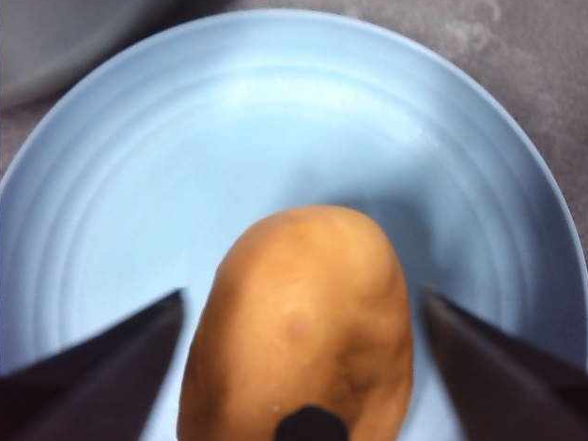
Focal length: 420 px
Prompt: What depth would a depth sensor at the camera report for the potato at 301,322? Answer in metres.
Response: 0.096

Prompt: What's the range from the camera to the spot at pixel 60,399? Answer in metres.
Response: 0.069

Prompt: What depth would a depth sensor at the camera report for the plate at 185,134? Answer in metres.
Response: 0.169

